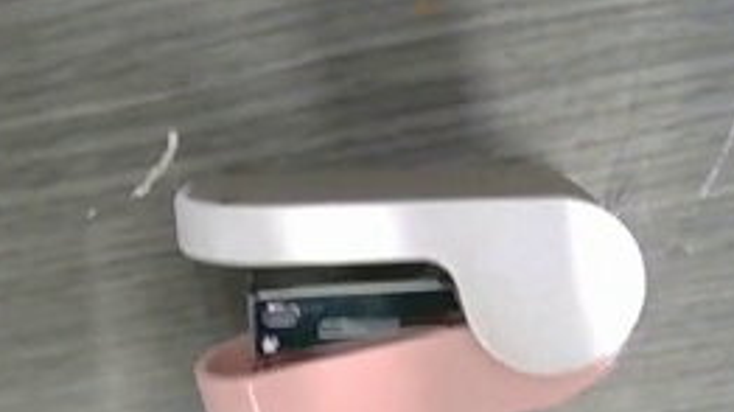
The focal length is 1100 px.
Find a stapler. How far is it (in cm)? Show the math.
Pixel: (421, 301)
Endpoints: (248, 323), (642, 269)
Size in pixels = √((642 − 248)² + (323 − 269)²) = 398 px
Physical size ≈ 5.6 cm
Distance from the camera = focal length × physical size / size in pixels = 1100 × 5.6 / 398 = 15.5 cm
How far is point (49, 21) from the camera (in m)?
0.16
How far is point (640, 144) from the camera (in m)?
0.18
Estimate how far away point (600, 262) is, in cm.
15.1
